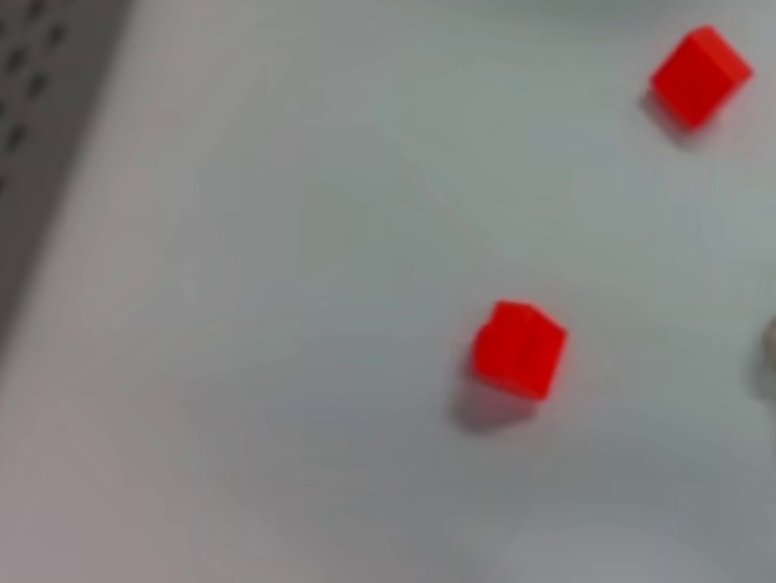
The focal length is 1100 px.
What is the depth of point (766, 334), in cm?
23.6
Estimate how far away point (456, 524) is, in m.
0.22
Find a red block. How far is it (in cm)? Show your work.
Position in the image: (700, 76)
Endpoints: (666, 109), (729, 46)
Span in the image = sqrt((729 - 666)**2 + (109 - 46)**2) = 89 px
Physical span ~ 1.9 cm
Depth = focal length * physical span / span in the image = 1100 * 1.9 / 89 = 23.5 cm
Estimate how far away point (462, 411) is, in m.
0.23
